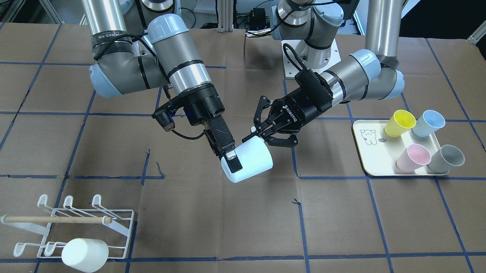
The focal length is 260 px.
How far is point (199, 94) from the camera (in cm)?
49.3
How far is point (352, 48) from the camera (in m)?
1.19
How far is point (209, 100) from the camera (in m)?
0.50
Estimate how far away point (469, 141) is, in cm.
96.5
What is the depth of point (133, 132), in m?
0.92
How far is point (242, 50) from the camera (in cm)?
114.2
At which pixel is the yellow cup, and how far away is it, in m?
(401, 121), 0.935 m
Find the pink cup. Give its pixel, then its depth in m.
(416, 156), 0.880 m
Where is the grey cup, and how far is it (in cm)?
(448, 157), 88.2 cm
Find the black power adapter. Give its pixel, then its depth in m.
(259, 19), 2.218 m
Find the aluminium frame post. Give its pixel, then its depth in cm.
(225, 7), 109.3 cm
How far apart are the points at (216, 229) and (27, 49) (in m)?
1.08
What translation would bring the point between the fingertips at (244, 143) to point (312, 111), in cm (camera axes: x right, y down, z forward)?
13.9, -6.6, -0.9
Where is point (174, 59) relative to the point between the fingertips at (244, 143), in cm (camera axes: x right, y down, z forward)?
-13.2, -15.8, -5.1
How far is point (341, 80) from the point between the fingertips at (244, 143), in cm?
23.6
